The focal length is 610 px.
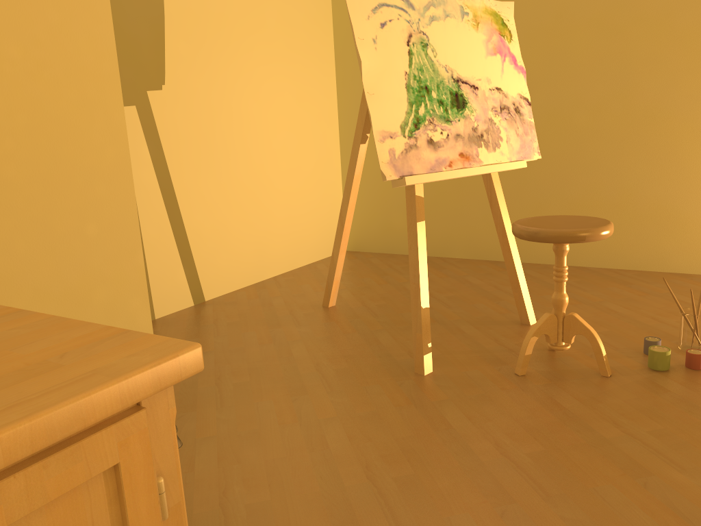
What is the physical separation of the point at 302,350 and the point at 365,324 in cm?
42

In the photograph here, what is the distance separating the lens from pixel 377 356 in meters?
2.50

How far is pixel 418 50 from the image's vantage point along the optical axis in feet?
7.57

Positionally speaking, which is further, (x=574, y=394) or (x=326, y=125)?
(x=326, y=125)

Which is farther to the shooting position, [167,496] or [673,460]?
[673,460]

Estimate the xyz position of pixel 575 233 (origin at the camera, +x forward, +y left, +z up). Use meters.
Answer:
(2.02, -0.75, 0.10)

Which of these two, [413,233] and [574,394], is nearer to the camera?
[574,394]

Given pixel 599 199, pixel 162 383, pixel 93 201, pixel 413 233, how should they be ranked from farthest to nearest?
pixel 599 199 → pixel 413 233 → pixel 93 201 → pixel 162 383

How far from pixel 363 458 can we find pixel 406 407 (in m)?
0.34

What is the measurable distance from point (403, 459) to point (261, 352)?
42.0 inches

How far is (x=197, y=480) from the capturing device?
1.66 m

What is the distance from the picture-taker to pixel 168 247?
10.6ft

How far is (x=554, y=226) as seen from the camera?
223 cm

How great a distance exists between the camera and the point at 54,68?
1.18 meters

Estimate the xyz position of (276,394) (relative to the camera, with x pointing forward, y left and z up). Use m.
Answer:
(2.19, 0.27, -0.47)

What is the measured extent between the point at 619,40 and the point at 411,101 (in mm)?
1879

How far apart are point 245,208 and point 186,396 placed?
1724 mm

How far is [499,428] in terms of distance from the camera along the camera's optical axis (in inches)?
73.0

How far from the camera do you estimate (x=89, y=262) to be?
4.17ft

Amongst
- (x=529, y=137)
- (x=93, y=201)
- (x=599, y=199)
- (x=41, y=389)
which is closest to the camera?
(x=41, y=389)

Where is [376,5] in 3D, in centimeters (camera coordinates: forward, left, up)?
(218, -9, 92)

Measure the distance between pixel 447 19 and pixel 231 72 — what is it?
155cm

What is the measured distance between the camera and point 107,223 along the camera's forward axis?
1301 mm
